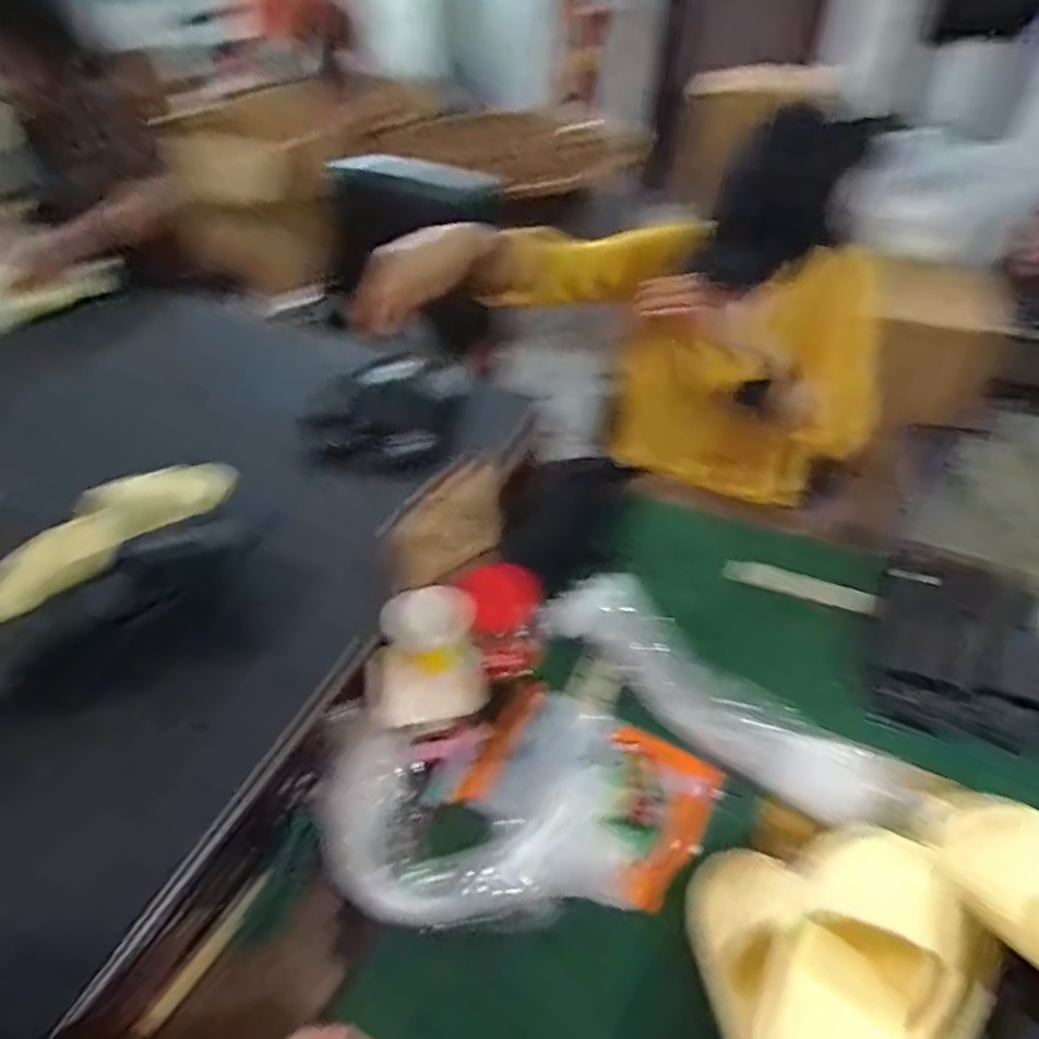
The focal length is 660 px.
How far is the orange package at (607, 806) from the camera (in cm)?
72.7
